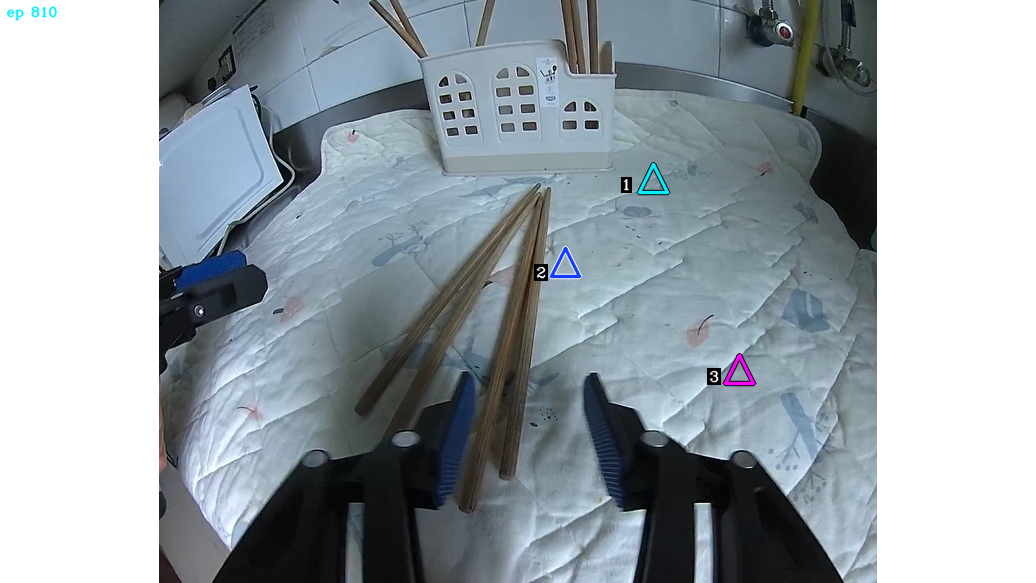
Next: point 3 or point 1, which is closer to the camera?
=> point 3
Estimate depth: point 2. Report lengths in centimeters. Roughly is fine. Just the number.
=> 20
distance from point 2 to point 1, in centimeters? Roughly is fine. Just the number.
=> 17
